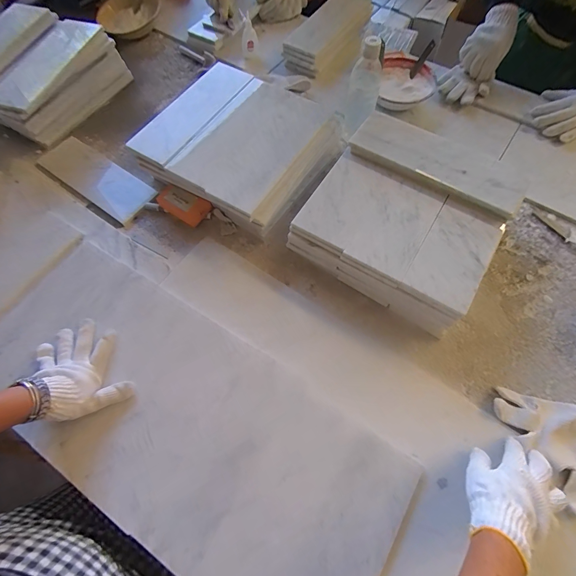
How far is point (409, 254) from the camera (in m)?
0.50
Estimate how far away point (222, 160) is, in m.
0.60
